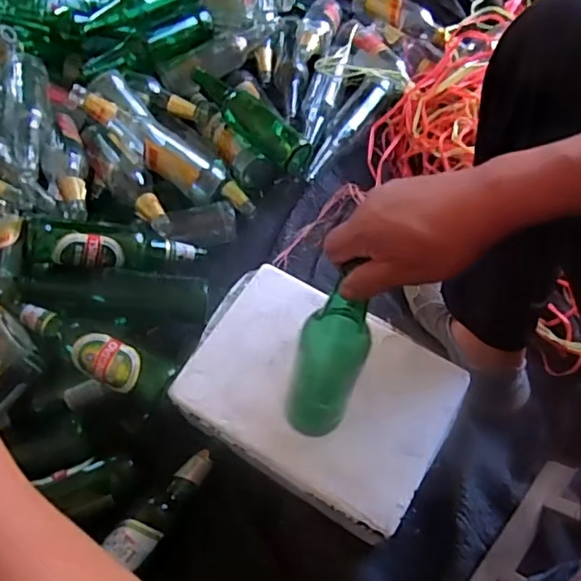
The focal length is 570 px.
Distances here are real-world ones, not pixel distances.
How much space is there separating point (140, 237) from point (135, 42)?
0.406m

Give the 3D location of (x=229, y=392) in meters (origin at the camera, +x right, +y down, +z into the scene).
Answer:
(-0.076, 0.127, 0.704)

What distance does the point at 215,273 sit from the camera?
933 mm

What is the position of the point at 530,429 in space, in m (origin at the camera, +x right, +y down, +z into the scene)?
(0.321, 0.187, 0.759)

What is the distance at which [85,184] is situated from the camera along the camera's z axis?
0.847m

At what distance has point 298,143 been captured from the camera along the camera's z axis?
91.8cm

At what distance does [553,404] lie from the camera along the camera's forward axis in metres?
0.748

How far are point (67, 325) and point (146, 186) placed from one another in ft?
0.811

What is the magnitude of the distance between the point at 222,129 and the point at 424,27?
472 mm

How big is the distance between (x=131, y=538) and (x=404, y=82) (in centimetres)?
86.7

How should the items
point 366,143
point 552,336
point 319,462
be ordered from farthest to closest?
point 366,143
point 552,336
point 319,462

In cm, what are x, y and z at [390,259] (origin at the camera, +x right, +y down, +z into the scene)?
(7.2, -2.2, 40.9)

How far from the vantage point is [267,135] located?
0.996 m

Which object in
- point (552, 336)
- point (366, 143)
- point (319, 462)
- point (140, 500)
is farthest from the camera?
point (366, 143)

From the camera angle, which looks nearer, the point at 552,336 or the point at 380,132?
the point at 552,336

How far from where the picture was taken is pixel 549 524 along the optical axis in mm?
683

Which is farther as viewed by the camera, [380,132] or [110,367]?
[380,132]

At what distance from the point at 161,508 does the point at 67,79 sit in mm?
738

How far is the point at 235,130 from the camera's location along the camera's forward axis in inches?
38.61

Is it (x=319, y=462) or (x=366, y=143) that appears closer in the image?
(x=319, y=462)

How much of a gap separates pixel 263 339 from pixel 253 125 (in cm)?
44.0

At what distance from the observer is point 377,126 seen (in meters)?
1.020

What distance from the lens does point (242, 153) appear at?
3.176 ft
